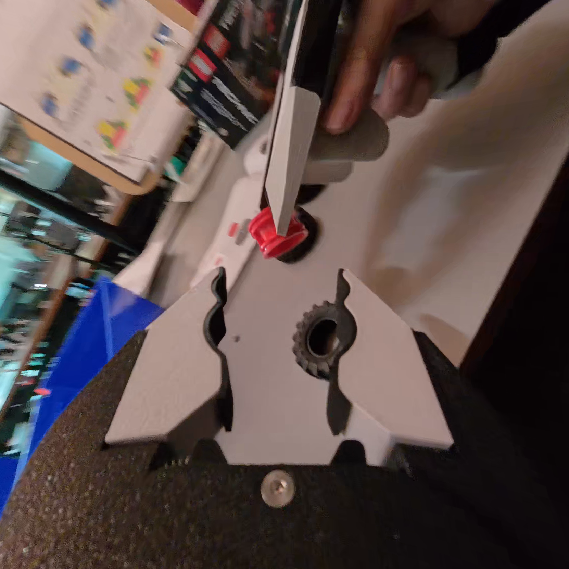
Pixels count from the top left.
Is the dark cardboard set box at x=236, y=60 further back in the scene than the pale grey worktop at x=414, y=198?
yes
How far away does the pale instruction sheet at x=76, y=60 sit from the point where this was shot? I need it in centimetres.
49.1 centimetres
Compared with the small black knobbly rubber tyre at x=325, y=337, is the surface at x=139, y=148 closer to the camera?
no
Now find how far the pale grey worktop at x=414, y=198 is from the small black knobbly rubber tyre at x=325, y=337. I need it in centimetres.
12.6 centimetres
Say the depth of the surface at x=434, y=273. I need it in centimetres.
18.0 centimetres
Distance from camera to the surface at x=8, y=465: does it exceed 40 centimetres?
yes
